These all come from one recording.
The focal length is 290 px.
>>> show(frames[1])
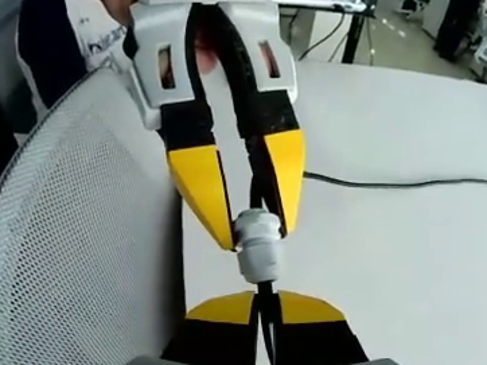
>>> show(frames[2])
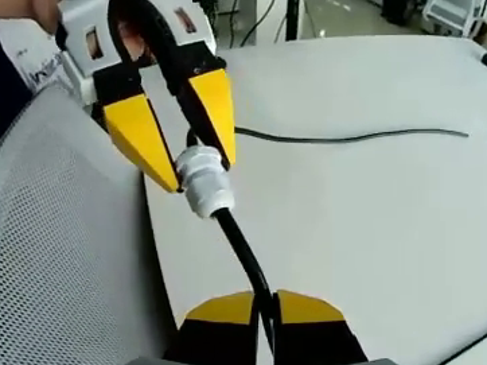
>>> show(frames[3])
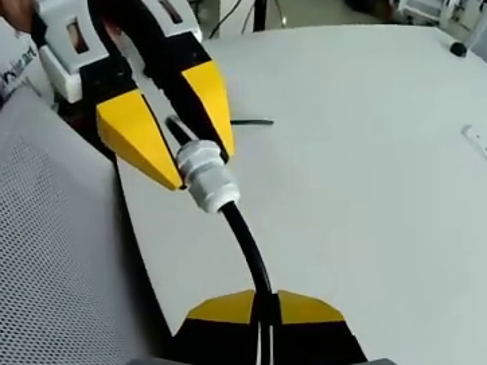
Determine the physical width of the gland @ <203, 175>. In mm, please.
18 millimetres.
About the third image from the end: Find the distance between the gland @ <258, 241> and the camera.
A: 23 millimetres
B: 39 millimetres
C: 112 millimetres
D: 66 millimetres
C
